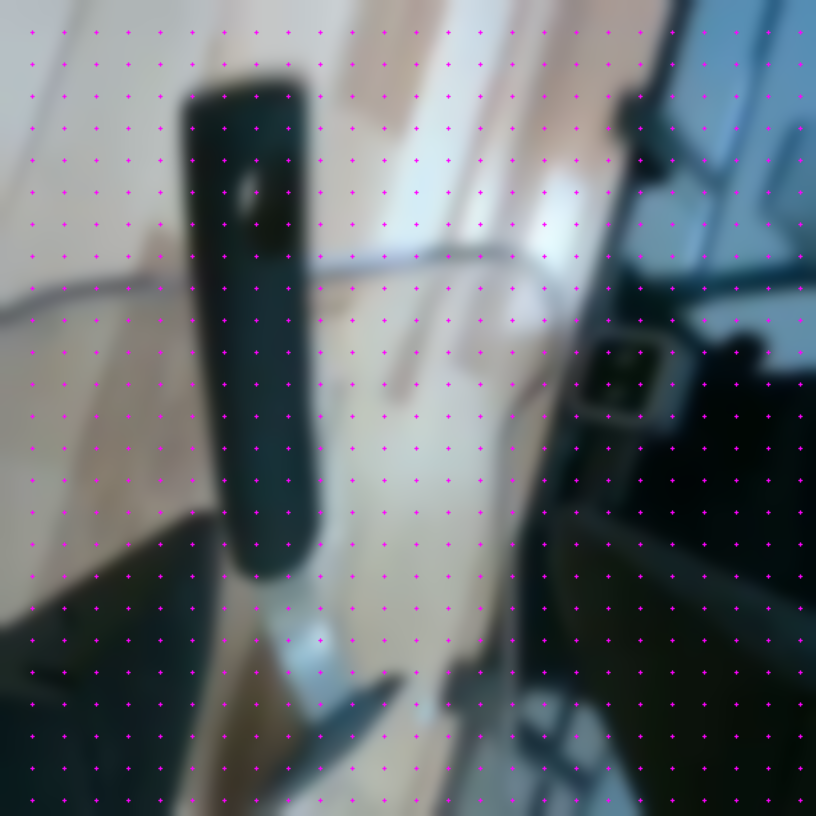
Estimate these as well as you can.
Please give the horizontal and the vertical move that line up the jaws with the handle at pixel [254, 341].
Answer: 23 mm left / 24 mm up.
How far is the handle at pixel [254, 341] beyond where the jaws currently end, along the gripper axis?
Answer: About 28 mm.
